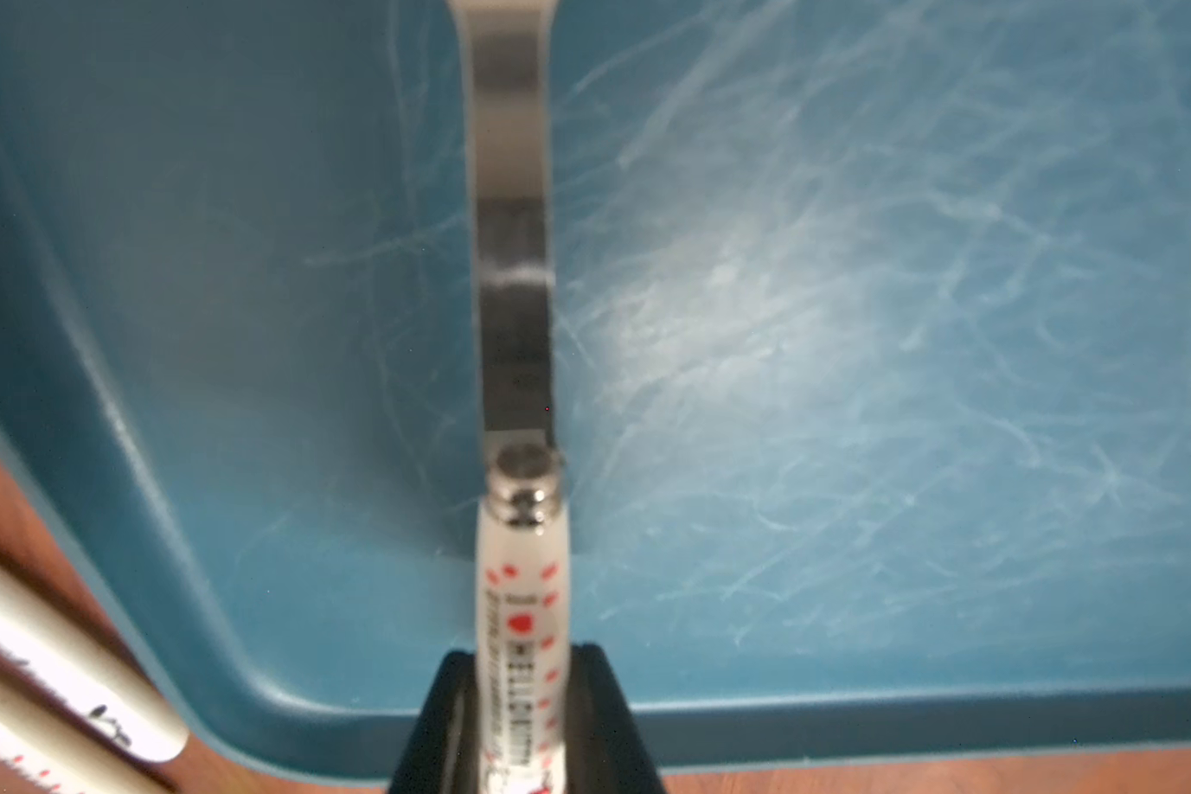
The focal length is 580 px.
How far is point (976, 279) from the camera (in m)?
0.078
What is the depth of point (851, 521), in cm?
10.6
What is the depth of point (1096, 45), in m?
0.062
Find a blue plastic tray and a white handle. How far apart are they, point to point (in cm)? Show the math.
Blue plastic tray: at (963, 58), depth ≈ 6.2 cm
White handle: at (11, 728), depth ≈ 13.6 cm
Offset across the image ≈ 20.4 cm
Depth offset = 13.6 - 6.2 = 7.4 cm
Distance = √(offset across the image² + depth offset²) = √(20.4² + 7.4²) = 21.7 cm
